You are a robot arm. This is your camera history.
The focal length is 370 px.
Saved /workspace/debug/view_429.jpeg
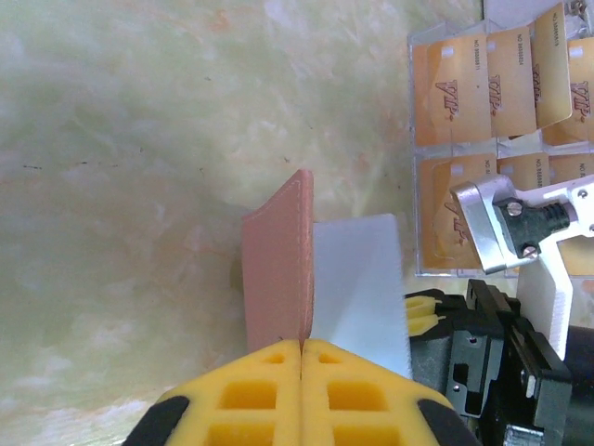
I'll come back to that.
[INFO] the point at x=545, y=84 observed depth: 26.7 cm.
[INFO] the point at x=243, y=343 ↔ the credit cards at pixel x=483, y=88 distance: 25.2 cm.
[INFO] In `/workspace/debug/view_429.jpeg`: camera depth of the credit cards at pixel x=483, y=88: 27.5 cm.
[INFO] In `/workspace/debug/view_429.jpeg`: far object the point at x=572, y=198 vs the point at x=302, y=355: The point at x=572, y=198.
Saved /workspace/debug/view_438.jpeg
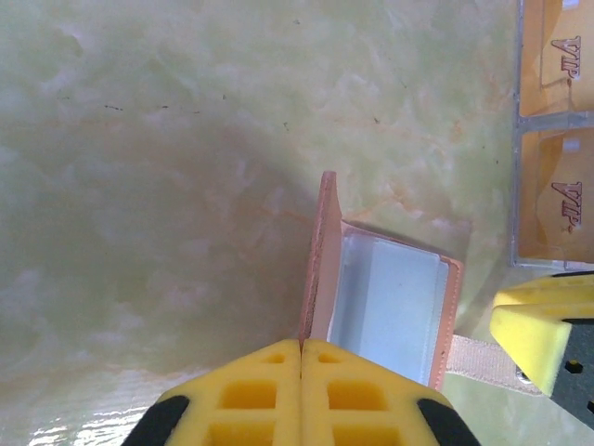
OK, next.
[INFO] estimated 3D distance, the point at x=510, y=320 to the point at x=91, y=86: 20.1 cm.
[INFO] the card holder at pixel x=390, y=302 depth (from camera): 17.5 cm.
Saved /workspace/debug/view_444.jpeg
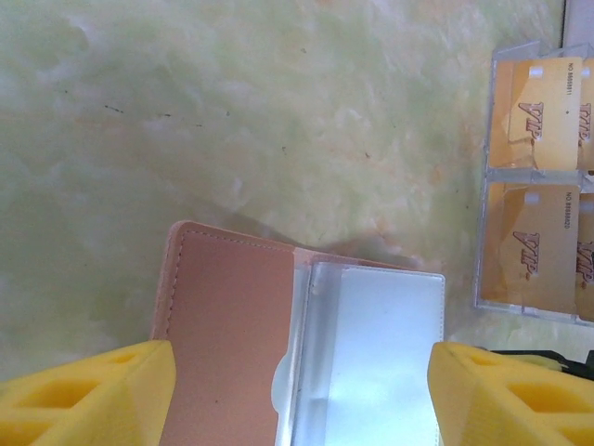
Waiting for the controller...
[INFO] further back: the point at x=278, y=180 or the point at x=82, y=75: The point at x=278, y=180.
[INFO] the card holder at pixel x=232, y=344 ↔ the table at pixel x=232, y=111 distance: 8.6 cm.
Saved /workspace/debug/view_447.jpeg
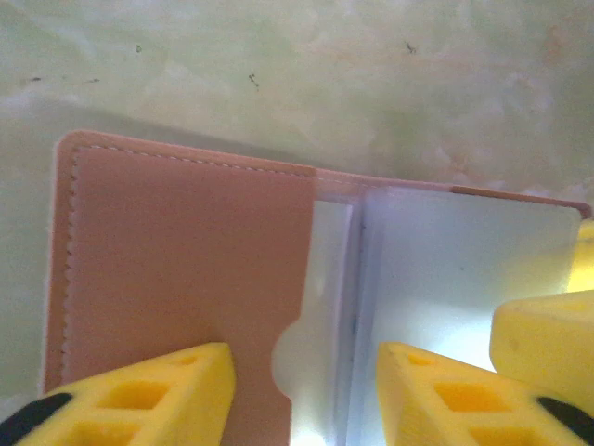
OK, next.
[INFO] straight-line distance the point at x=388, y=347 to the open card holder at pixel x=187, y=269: 5.0 cm.
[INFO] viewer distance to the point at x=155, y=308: 8.3 cm.
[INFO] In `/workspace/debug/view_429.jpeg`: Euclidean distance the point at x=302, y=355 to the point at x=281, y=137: 14.9 cm.
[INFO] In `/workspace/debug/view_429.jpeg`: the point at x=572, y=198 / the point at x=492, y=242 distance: 3.4 cm.
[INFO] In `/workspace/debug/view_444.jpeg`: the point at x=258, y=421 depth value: 13.5 cm.
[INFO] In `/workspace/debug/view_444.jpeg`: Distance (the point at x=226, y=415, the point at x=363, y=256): 9.9 cm.
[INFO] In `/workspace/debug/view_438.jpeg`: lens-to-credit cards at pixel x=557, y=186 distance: 23.5 cm.
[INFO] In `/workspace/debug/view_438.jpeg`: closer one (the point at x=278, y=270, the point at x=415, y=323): The point at x=278, y=270.
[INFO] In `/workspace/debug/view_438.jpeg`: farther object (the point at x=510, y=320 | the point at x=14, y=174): The point at x=510, y=320.
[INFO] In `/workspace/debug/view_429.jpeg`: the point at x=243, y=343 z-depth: 18.3 cm.
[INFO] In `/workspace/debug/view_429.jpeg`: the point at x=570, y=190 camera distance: 14.6 cm.
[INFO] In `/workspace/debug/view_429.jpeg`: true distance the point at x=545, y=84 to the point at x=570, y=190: 16.8 cm.
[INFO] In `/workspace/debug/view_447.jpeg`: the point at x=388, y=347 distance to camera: 8.2 cm.
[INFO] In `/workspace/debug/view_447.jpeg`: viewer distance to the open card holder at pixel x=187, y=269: 8.5 cm.
